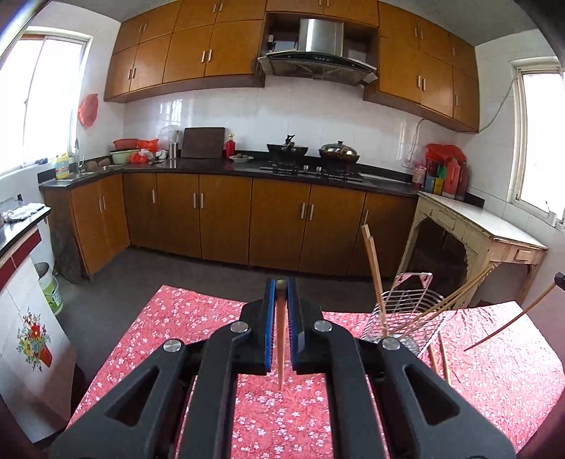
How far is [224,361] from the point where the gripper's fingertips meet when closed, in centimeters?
8.0

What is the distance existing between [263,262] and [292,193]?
555 millimetres

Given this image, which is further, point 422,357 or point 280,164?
point 280,164

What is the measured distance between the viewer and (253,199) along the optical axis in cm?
140.2

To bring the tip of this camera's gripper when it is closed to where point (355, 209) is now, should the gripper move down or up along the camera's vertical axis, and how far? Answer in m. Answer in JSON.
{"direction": "up", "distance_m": 0.168}

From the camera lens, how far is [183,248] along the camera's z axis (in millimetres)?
1594

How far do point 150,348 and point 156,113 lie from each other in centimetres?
223.8

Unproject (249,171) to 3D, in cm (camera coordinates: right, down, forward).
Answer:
(-20.8, -37.2, 135.4)

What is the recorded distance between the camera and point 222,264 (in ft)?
5.420

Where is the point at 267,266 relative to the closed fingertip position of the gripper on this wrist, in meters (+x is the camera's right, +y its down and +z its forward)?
(-0.109, 0.236, 1.465)

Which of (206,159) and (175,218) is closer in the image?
(175,218)

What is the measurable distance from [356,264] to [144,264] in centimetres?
162.8

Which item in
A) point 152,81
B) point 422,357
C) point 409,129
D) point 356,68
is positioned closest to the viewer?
point 422,357

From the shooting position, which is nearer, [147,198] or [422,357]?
[422,357]

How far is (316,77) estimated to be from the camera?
56.80 inches

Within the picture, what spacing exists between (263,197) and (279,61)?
1.005 meters

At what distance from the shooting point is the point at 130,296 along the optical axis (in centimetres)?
110.2

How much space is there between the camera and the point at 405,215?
136.6cm

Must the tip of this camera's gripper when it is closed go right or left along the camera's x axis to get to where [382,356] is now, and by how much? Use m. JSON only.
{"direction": "right", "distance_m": 0.030}

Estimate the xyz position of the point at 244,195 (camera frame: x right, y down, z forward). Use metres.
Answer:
(-0.241, -0.223, 1.393)

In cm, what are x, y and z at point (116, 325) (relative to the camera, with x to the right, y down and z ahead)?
(-91.9, 53.3, 85.6)

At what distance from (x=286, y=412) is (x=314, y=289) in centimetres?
128.4

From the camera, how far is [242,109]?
1.685 metres

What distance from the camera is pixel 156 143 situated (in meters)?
1.734

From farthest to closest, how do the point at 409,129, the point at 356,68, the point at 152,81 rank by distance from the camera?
1. the point at 409,129
2. the point at 152,81
3. the point at 356,68

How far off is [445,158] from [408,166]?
1.290ft

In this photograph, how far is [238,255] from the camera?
5.174 ft
